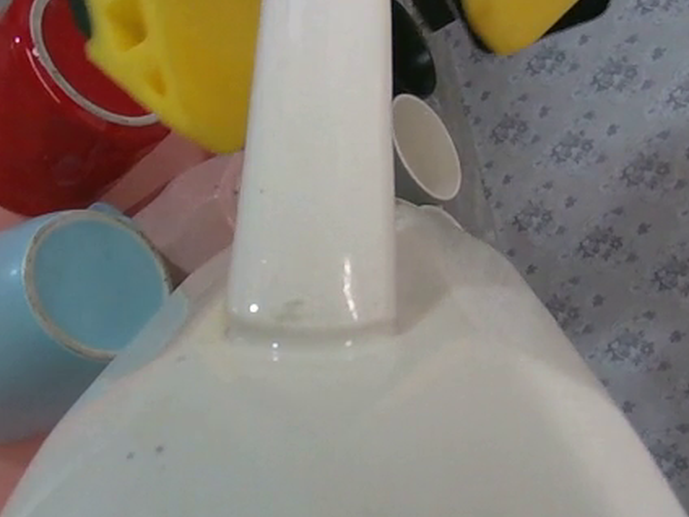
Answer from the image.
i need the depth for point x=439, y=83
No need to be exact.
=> 760 mm from the camera.
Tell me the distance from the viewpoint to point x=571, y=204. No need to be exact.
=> 718 mm from the camera.
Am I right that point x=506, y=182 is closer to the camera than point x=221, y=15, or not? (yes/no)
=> no
